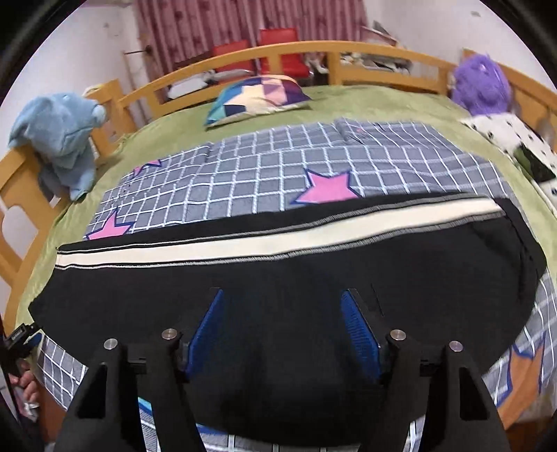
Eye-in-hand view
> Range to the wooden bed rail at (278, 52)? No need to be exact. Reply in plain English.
I'd say 0.69 m.
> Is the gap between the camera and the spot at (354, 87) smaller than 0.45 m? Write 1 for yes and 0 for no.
0
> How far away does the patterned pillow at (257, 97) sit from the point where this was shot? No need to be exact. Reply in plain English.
Roughly 0.60 m from the viewpoint.
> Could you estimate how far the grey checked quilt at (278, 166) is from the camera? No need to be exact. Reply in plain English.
Its depth is about 0.38 m.
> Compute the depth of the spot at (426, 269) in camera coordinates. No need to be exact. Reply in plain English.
Maybe 0.20 m.
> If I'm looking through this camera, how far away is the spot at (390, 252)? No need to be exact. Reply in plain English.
I'd say 0.22 m.
